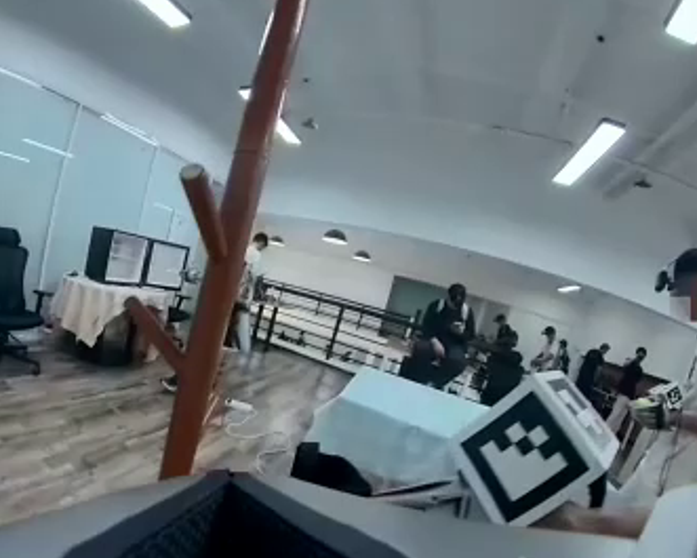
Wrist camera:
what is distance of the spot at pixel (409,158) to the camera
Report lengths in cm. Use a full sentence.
In this image, the depth of the spot at pixel (409,158) is roughly 471.6 centimetres.
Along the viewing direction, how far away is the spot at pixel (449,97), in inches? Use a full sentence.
Along the camera's viewing axis, the spot at pixel (449,97) is 146.2 inches out.
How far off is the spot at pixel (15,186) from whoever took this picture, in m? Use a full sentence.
Along the camera's viewing axis, the spot at pixel (15,186) is 1.572 metres out.
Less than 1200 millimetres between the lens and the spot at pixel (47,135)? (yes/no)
no
